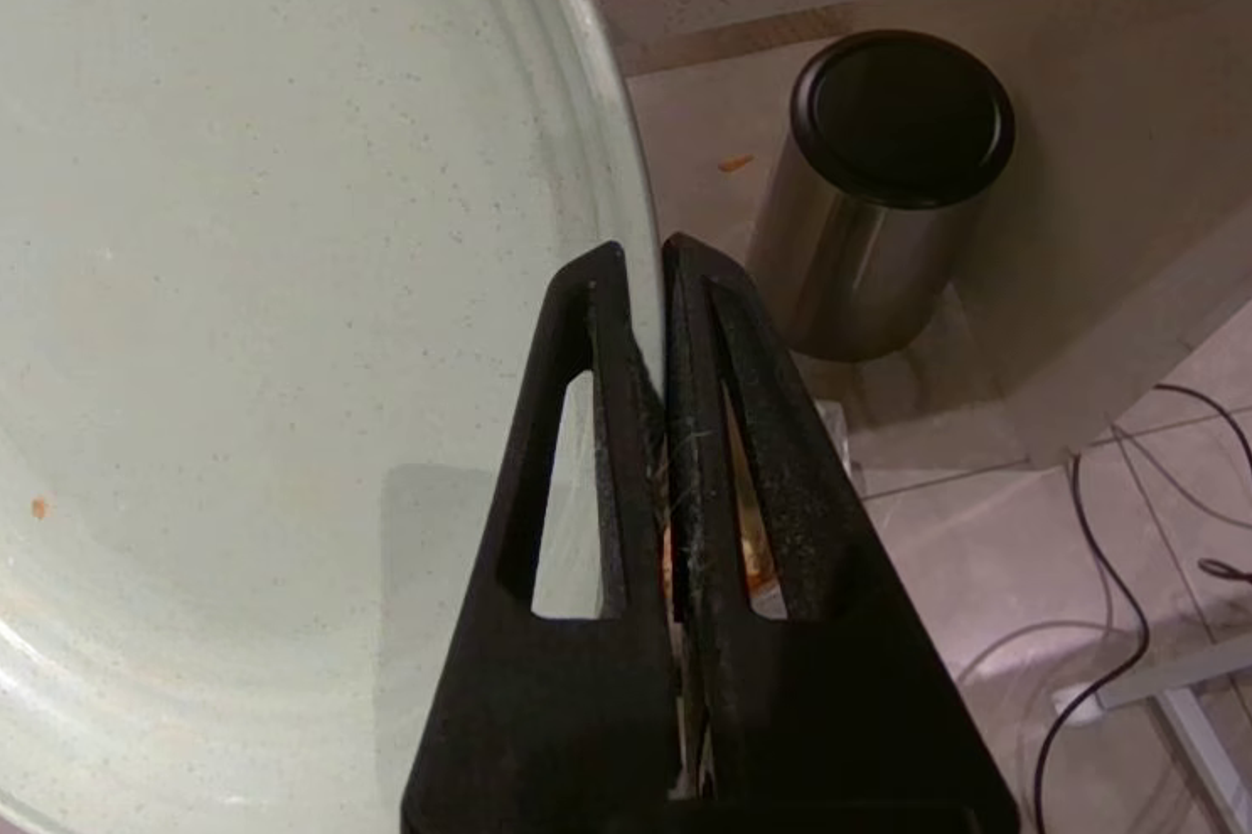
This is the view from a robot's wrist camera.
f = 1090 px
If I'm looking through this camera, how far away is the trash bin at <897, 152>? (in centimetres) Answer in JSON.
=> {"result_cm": 100.4}
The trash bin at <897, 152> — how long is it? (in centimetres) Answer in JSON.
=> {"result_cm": 36.6}
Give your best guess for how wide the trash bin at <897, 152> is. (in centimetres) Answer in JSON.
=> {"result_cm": 19.1}
